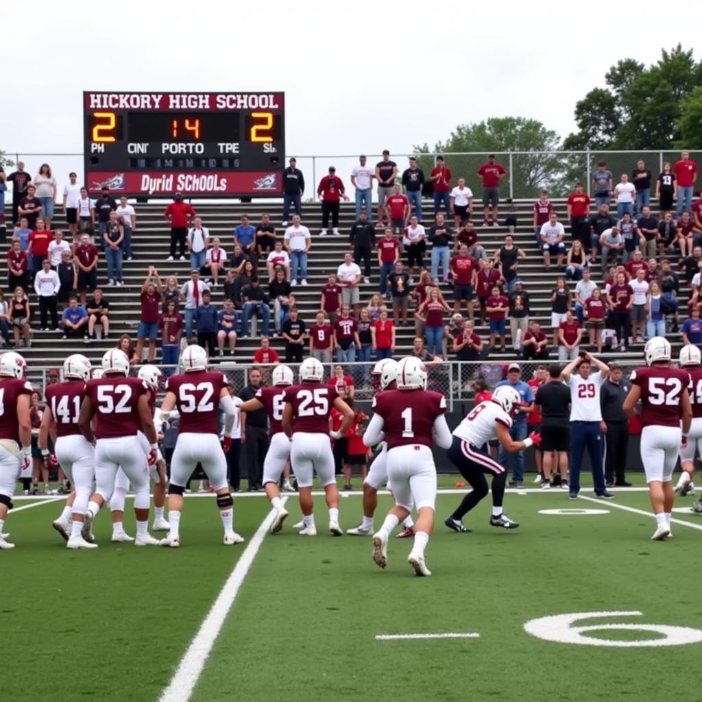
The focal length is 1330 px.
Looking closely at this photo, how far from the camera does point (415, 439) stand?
34.8ft

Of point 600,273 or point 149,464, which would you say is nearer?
point 149,464

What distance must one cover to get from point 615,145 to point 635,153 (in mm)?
42930

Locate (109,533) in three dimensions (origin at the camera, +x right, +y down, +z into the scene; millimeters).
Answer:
(-2660, 2011, 14602)

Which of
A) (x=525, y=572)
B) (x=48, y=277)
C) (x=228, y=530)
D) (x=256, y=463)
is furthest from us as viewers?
(x=48, y=277)

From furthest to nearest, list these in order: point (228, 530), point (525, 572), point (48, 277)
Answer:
point (48, 277) > point (228, 530) > point (525, 572)

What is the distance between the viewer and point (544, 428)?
2067cm

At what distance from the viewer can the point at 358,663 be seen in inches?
270

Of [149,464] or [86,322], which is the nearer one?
[149,464]

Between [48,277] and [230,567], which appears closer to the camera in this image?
[230,567]

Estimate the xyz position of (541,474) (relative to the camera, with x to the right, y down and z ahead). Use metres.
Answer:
(3.13, 2.04, 21.83)

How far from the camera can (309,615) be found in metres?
8.45

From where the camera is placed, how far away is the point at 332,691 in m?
6.23

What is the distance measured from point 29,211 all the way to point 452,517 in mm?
20790

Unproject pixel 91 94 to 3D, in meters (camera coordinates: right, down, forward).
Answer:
(-6.41, -6.32, 32.75)

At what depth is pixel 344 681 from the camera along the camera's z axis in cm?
643

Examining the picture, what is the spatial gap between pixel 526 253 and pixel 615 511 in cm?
1807

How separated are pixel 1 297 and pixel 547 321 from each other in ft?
40.6

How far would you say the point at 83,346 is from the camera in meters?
29.8

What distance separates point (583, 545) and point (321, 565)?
8.90 ft

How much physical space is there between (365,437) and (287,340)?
649 inches

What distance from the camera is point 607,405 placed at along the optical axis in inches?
856

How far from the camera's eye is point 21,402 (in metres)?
12.9
